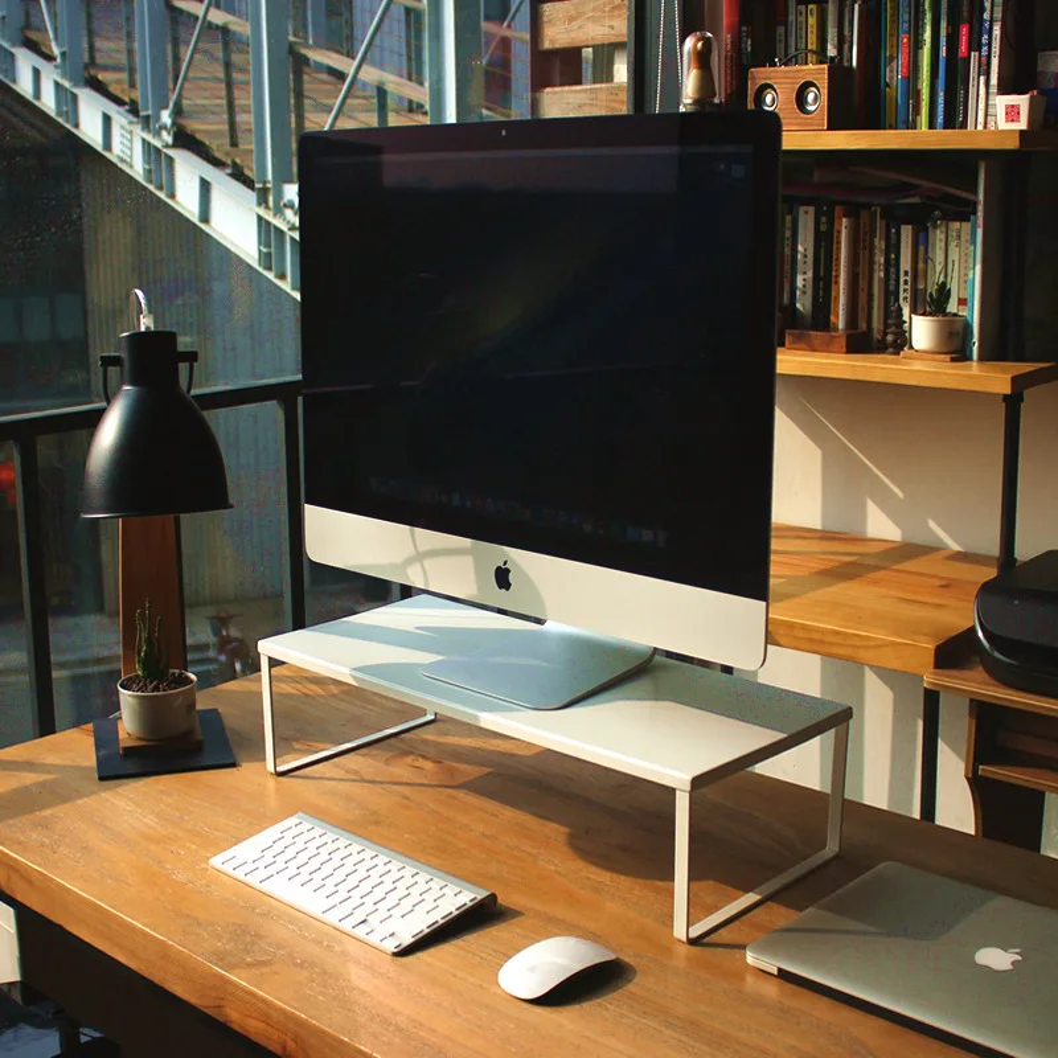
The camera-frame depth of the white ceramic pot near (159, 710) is 6.9 feet.
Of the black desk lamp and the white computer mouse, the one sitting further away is the black desk lamp.
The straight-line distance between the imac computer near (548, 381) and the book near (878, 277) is 3.3 feet.
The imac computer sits 6.3 feet from the camera.
